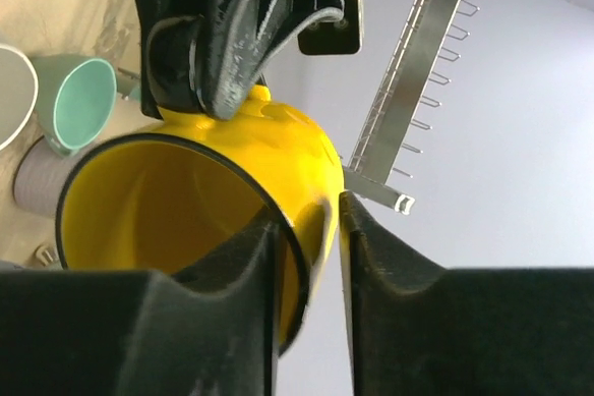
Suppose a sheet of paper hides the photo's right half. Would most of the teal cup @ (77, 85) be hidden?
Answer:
no
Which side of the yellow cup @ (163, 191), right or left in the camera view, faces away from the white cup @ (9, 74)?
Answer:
right
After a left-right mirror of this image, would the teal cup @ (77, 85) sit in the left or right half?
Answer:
right
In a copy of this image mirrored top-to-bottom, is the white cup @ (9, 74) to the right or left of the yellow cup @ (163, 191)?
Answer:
left
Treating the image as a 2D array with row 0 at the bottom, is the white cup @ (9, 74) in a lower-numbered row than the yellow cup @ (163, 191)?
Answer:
no
